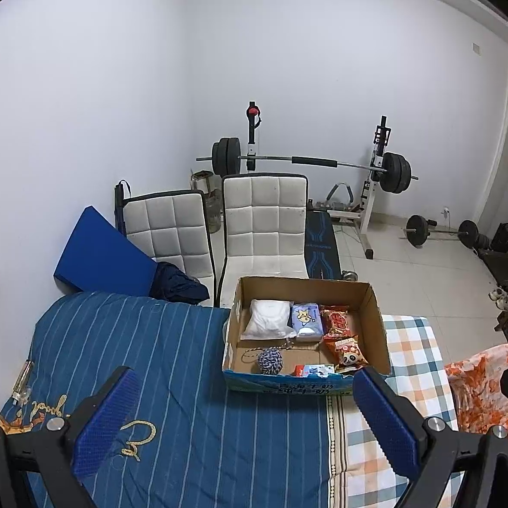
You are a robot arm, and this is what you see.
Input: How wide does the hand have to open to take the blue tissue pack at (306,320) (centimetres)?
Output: Best guess: 7.7cm.
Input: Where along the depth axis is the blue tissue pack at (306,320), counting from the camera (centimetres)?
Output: It's roughly 62.3cm from the lens.
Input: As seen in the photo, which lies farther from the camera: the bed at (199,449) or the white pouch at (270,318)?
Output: The white pouch, it's more distant.
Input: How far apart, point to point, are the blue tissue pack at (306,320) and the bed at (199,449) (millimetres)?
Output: ~383mm
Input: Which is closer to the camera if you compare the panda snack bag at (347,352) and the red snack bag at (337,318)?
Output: The panda snack bag is closer.
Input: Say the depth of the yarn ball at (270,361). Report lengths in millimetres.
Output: I'd estimate 531mm.
